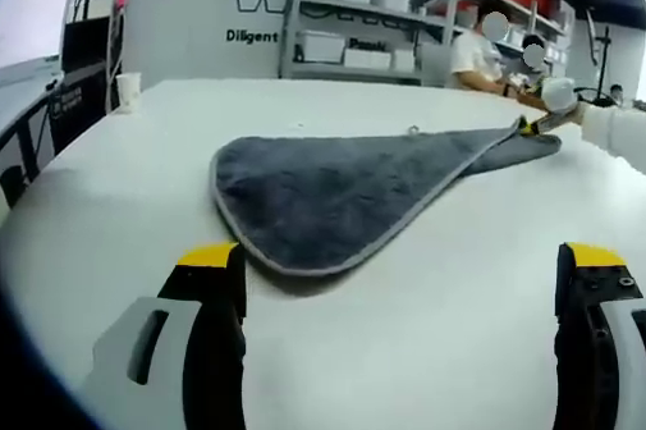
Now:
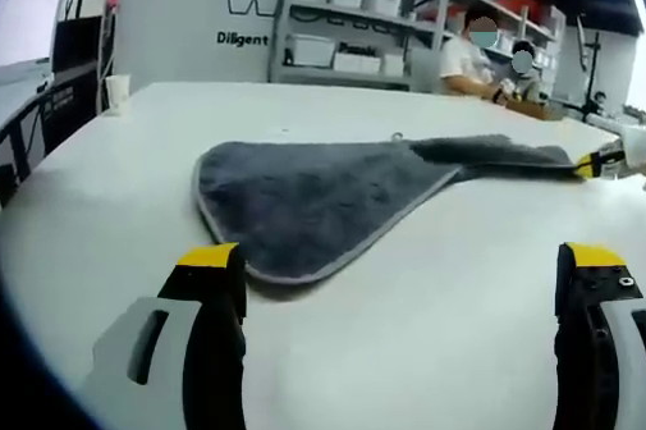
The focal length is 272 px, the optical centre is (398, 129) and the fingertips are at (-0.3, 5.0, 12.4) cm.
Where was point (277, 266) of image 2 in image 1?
[299, 260]
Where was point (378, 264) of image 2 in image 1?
[395, 259]
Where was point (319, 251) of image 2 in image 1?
[340, 245]
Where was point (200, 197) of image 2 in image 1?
[217, 193]
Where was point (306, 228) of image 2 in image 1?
[327, 222]
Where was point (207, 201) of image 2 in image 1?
[225, 197]
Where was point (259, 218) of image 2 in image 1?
[279, 213]
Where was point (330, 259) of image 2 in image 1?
[353, 251]
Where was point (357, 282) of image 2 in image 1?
[375, 276]
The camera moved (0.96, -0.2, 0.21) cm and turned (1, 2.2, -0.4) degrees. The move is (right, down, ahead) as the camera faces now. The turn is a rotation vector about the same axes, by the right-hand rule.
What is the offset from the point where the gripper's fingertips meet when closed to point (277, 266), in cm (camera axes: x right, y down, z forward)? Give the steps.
Match in image 1: (299, 260)
Lens distortion: too large to triangulate
Depth by eye ≈ 17.1 cm
Right of the camera ≈ -9.1 cm
Down from the camera ≈ 10.3 cm
From the fingertips = (right, down, depth) - fingertips = (-9.1, 10.3, 17.1) - (-0.3, 5.0, 12.4) = (-8.8, 5.3, 4.7) cm
Would the fingertips close on that exact spot? no
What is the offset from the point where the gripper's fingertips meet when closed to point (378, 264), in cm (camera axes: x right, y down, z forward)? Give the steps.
Match in image 1: (395, 259)
Lens distortion: too large to triangulate
Depth by eye ≈ 21.4 cm
Right of the camera ≈ -1.8 cm
Down from the camera ≈ 11.6 cm
From the fingertips = (right, down, depth) - fingertips = (-1.8, 11.6, 21.4) - (-0.3, 5.0, 12.4) = (-1.5, 6.6, 9.0) cm
Would the fingertips close on that exact spot? no
